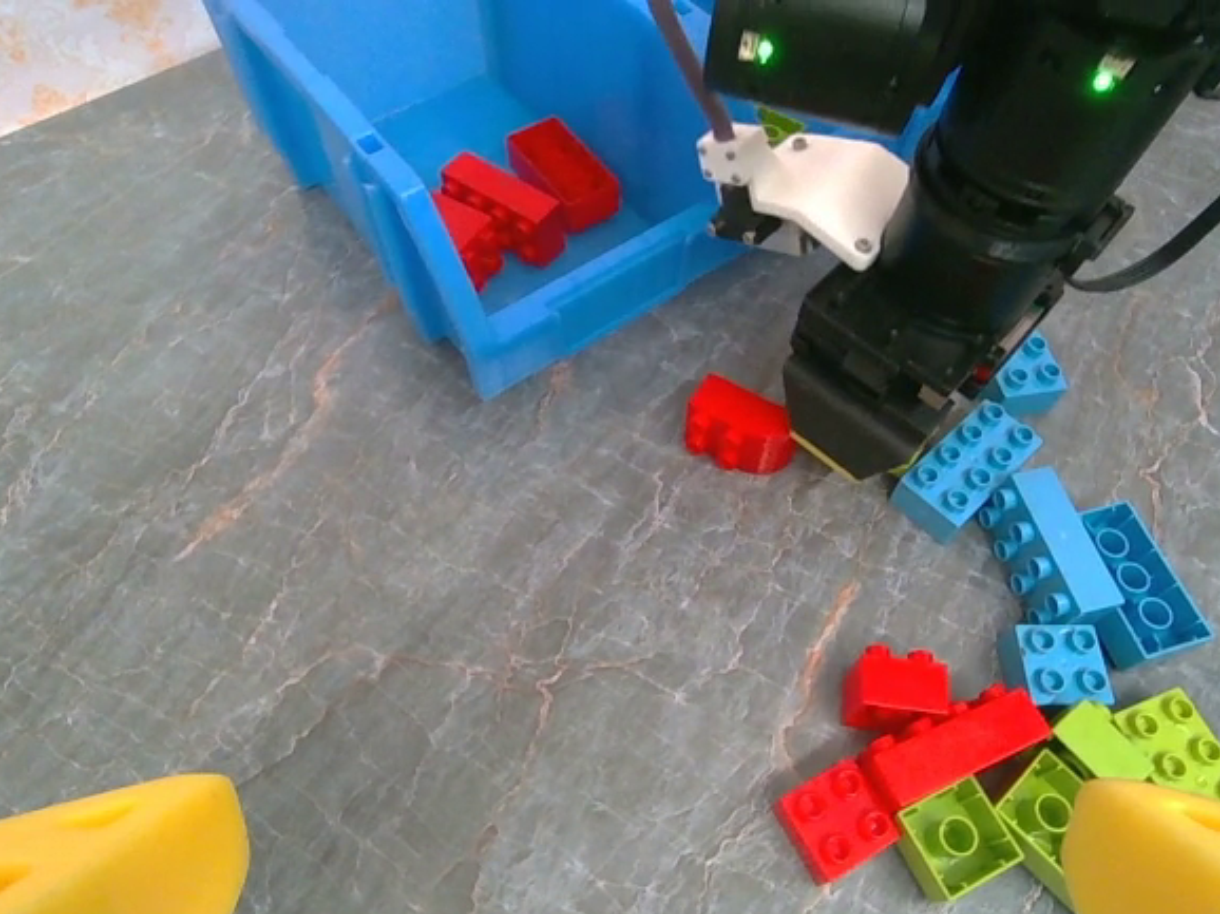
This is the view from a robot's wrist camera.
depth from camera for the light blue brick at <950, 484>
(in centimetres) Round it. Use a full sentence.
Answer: Measured from the camera, the light blue brick at <950, 484> is 35 cm away.
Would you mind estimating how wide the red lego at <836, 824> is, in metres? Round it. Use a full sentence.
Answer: The estimated width of the red lego at <836, 824> is 0.03 m.
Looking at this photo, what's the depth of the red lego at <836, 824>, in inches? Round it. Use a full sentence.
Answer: Relative to the camera, the red lego at <836, 824> sits at a depth of 11 in.
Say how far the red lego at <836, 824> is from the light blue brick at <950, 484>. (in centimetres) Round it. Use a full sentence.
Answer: The 3D distance between the red lego at <836, 824> and the light blue brick at <950, 484> comes to 15 cm.
